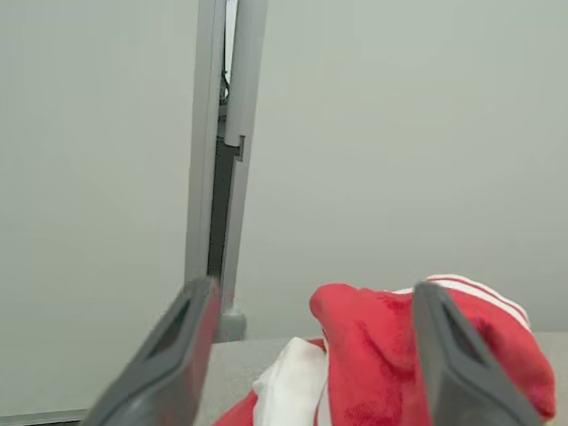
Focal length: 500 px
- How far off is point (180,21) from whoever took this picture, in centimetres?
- About 61.1 centimetres
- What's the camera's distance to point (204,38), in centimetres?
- About 62.5 centimetres
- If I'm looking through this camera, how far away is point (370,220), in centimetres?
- About 75.9 centimetres
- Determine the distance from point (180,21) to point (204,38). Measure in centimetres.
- About 3.2 centimetres
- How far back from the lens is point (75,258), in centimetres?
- About 66.6 centimetres
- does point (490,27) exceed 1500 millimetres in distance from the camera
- Nope
